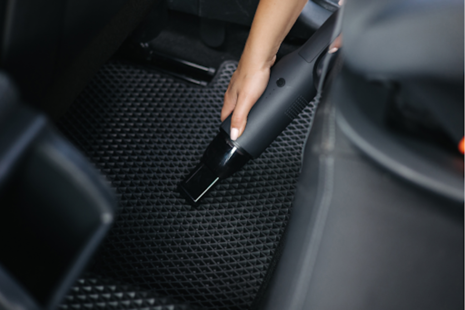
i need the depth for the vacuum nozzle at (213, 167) 98.1 centimeters.
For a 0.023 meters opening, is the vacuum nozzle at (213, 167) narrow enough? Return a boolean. False
